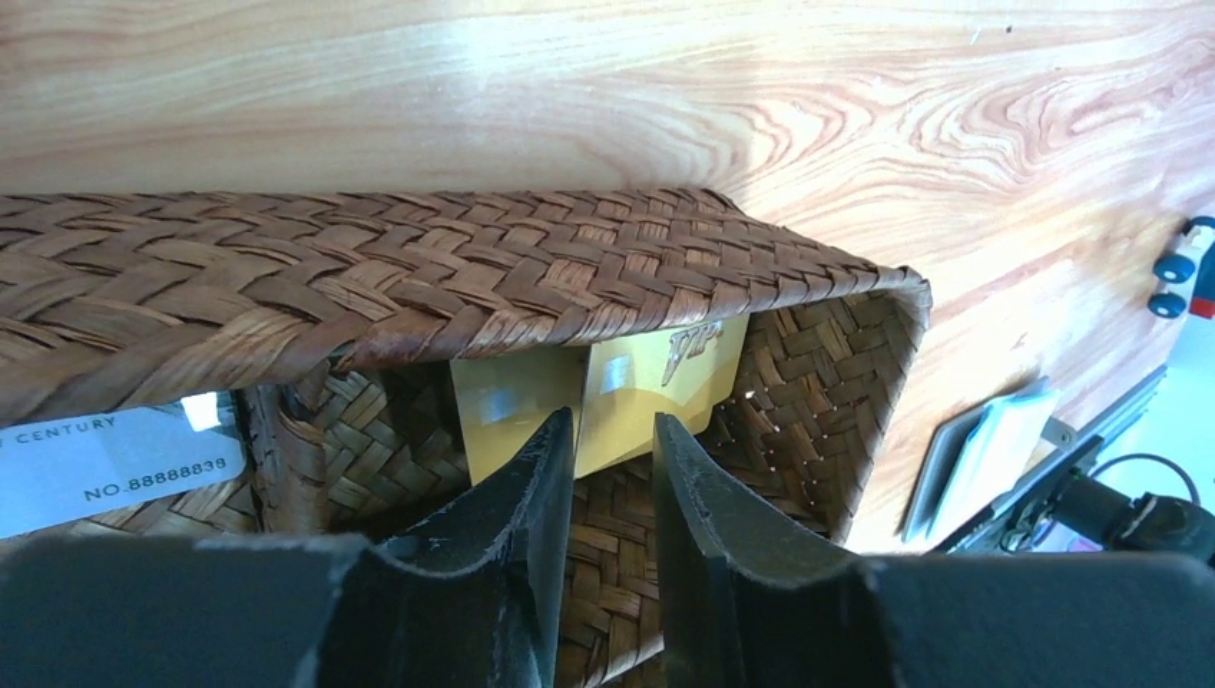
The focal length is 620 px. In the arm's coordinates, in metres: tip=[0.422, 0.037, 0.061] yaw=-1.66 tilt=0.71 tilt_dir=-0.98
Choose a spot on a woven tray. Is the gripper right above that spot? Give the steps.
Woven tray: at (184, 294)
Going straight down, the gripper lands at: (575, 390)
Gap right in the picture ≈ -0.075 m
Gap up in the picture ≈ 0.052 m
Picture right, in the arm's axes = (cos(yaw), sin(yaw)) = (cos(-1.66), sin(-1.66)) = (-0.089, -0.996)
Picture up, in the arm's axes = (-sin(yaw), cos(yaw)) = (0.996, -0.089)
Move = gap right × picture right + gap up × picture up = -0.075 × (-0.089, -0.996) + 0.052 × (0.996, -0.089) = (0.058, 0.070) m
Goal = tip + move = (0.422, 0.037) + (0.058, 0.070) = (0.480, 0.107) m
Distance to move = √(0.058² + 0.070²) = 0.091 m
Lined up (within 0.02 m)? 0.091 ≥ 0.02, so no
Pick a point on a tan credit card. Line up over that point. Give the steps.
Tan credit card: at (646, 373)
Going straight down, the gripper lands at: (575, 390)
Gap right in the picture ≈ 0.024 m
Gap up in the picture ≈ -0.003 m
Picture right, in the arm's axes = (cos(yaw), sin(yaw)) = (cos(-1.66), sin(-1.66)) = (-0.089, -0.996)
Picture up, in the arm's axes = (-sin(yaw), cos(yaw)) = (0.996, -0.089)
Move = gap right × picture right + gap up × picture up = 0.024 × (-0.089, -0.996) + (-0.003) × (0.996, -0.089) = (-0.005, -0.024) m
Goal = tip + move = (0.422, 0.037) + (-0.005, -0.024) = (0.417, 0.013) m
Distance to move = √((-0.005)² + (-0.024)²) = 0.025 m
Already lined up (within 0.02 m)? 0.025 ≥ 0.02, so no
